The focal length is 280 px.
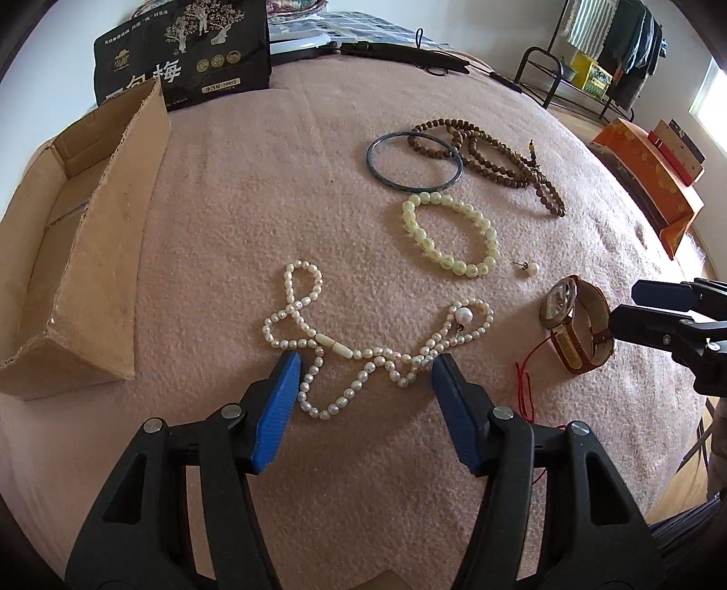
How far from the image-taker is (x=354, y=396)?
0.369 ft

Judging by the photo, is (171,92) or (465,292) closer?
(465,292)

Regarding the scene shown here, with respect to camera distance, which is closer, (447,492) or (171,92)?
(447,492)

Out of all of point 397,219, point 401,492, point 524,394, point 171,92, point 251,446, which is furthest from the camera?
point 171,92

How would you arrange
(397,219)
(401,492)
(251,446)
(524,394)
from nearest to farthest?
1. (251,446)
2. (401,492)
3. (524,394)
4. (397,219)

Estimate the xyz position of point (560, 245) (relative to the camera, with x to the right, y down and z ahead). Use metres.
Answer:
(0.146, -0.030, 0.170)

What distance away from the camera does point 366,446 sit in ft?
0.336

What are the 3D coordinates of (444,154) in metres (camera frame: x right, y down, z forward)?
(0.063, -0.103, 0.197)

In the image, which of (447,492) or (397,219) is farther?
(397,219)

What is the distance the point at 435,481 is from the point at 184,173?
25.0 cm

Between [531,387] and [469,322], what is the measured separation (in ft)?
0.164

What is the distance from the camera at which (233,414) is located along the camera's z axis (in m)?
0.071

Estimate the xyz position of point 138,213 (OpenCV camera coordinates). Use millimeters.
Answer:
(-141, -46, 128)

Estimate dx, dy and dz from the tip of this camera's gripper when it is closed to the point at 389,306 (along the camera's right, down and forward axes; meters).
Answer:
(0.012, -0.025, 0.003)

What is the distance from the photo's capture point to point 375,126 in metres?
0.213

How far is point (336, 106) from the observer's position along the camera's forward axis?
0.229 metres

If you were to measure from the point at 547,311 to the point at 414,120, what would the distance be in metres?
0.200

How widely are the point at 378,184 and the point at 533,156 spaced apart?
0.510 feet

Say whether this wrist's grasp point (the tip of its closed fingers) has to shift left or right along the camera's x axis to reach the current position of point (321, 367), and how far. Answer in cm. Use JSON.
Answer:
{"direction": "left", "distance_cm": 1.9}

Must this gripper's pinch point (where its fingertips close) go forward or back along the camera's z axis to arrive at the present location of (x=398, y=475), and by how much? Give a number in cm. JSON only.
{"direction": "back", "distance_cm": 3.3}

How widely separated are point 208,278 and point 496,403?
157mm

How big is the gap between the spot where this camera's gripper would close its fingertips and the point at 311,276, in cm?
4.8

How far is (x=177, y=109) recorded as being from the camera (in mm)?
229

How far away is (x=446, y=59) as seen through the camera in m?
0.330

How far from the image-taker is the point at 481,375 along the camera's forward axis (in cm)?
12.1

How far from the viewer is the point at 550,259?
6.41 inches

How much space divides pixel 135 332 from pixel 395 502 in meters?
0.151
